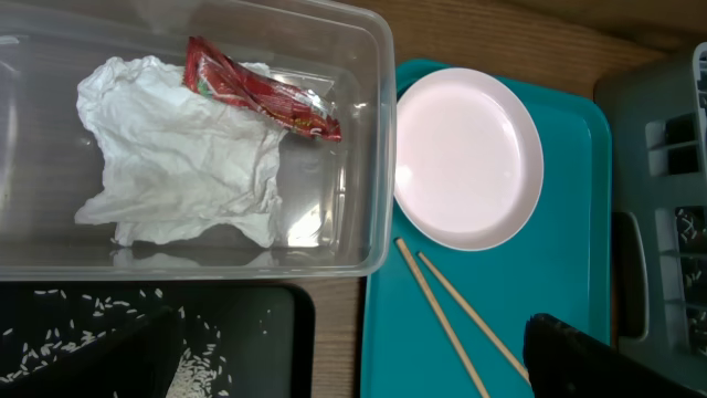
- end effector advance needed to reach the napkin located at [176, 166]: 18.6 centimeters
- the wrapper located at [259, 94] relative offset (hand frame): left: 7.7 centimeters, up: 2.1 centimeters and forward: 23.1 centimeters
- the napkin located at [176, 166] lateral side relative to the gripper: left
